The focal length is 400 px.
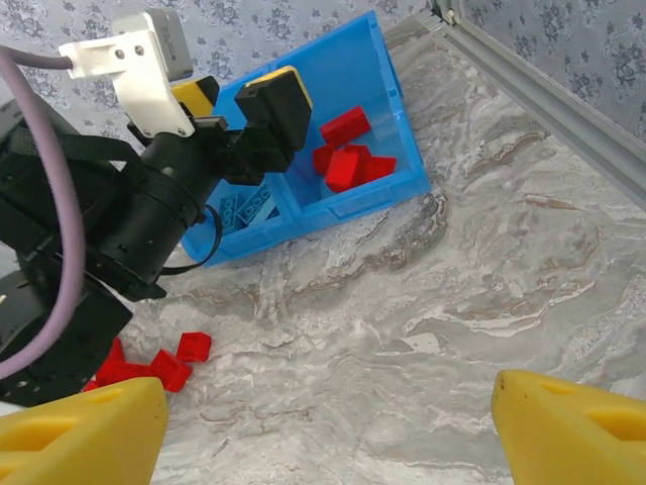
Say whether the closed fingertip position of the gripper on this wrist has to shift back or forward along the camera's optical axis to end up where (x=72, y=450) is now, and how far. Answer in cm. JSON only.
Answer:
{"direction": "back", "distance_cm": 3.2}

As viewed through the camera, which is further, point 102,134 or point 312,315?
point 102,134

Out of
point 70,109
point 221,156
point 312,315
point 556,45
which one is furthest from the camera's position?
point 70,109

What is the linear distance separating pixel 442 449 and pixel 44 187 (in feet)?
1.108

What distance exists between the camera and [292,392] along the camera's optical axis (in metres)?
0.407

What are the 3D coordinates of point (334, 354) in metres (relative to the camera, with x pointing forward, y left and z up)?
(0.408, -0.010, -0.115)

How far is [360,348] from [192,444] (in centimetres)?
21.6

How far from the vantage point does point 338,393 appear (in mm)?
385

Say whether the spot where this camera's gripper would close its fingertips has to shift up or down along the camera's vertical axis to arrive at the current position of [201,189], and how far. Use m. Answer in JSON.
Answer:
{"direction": "up", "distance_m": 0.074}

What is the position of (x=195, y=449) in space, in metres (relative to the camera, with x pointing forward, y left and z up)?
(0.423, 0.140, -0.223)

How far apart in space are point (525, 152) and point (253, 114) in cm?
30.7

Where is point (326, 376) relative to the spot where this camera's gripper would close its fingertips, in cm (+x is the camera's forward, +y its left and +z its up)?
(30.6, -0.1, -10.0)

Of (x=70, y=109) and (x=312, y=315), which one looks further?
(x=70, y=109)

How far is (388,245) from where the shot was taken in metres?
0.445

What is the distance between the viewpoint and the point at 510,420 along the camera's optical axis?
0.086m

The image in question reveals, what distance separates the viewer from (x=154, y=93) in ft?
0.852

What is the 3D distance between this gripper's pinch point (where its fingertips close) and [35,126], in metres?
0.191

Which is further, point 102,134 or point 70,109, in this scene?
point 102,134

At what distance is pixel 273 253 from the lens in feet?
1.694

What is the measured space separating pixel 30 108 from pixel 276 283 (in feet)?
1.096

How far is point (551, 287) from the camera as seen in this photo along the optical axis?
0.348 meters

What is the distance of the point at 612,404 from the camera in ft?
0.233

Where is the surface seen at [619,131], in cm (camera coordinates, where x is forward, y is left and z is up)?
(42.8, -32.4, 12.2)

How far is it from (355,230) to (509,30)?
0.373 meters

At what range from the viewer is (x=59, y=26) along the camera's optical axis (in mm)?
540

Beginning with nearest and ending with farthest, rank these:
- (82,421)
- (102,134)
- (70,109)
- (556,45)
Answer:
(82,421)
(556,45)
(70,109)
(102,134)

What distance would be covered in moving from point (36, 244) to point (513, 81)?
53.6 centimetres
